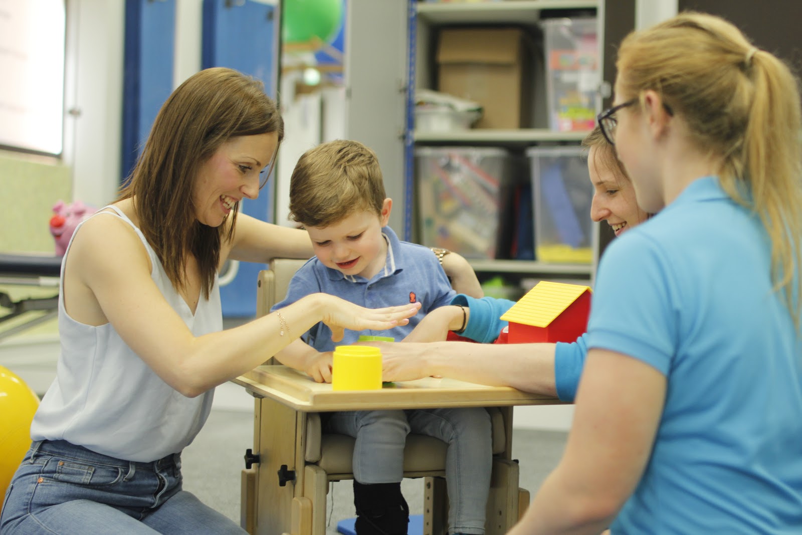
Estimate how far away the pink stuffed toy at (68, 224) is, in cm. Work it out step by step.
Endpoints: (91, 207), (56, 255)
True span ≈ 23.9 cm
Span in the image = √((91 − 56)² + (255 − 207)²) = 59 px
Focal length ≈ 800 px
Depth = focal length × true span / span in the image = 800 × 23.9 / 59 = 324.1 cm
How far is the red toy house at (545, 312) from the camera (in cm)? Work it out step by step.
Endpoints: (501, 316), (589, 316)
True span ≈ 16.4 cm
Span in the image = 589 − 501 = 88 px
Depth = focal length × true span / span in the image = 800 × 16.4 / 88 = 149.1 cm
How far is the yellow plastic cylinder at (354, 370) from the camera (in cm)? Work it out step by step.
Endpoints: (332, 368), (382, 368)
True span ≈ 7.8 cm
Span in the image = 382 − 332 = 50 px
Depth = focal length × true span / span in the image = 800 × 7.8 / 50 = 124.8 cm
